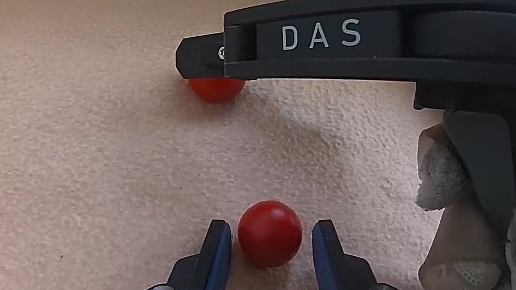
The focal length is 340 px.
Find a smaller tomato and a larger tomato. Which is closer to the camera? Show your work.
Smaller tomato: pixel (269, 232), depth: about 11.4 cm
Larger tomato: pixel (216, 90), depth: about 15.7 cm
Comparison: 11.4 < 15.7
Answer: smaller tomato
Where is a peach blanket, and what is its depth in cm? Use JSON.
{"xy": [5, 119], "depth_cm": 11.2}
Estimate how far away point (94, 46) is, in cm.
15.7
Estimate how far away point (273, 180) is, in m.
0.15
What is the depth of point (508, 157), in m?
0.07
